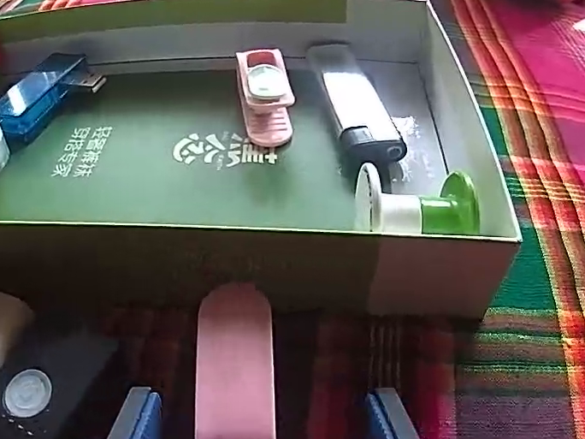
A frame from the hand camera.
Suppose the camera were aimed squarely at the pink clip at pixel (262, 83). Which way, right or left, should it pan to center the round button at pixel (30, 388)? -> Left.
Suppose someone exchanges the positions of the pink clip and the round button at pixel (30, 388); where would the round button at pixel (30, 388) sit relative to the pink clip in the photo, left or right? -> Right.
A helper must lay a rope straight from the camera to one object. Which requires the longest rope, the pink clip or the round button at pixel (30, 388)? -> The pink clip.
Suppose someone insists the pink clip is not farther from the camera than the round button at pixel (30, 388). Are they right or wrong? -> Wrong.
